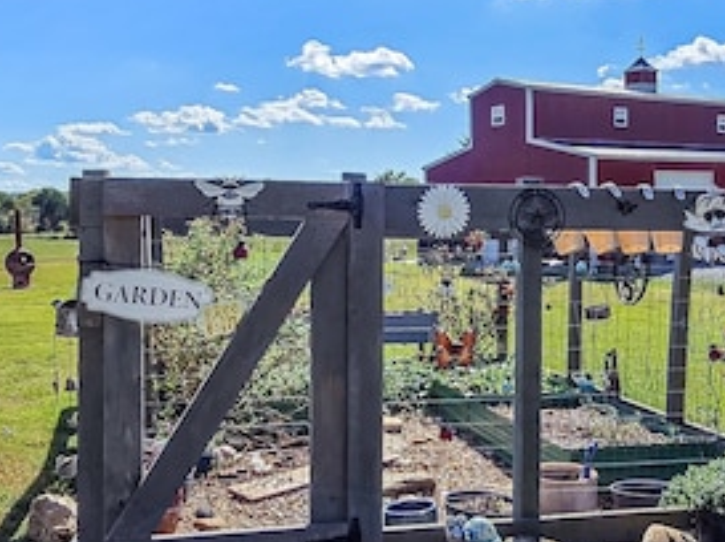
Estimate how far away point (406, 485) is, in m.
6.043
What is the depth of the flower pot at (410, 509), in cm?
512.5
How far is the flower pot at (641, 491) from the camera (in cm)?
552.7
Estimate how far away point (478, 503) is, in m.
5.406
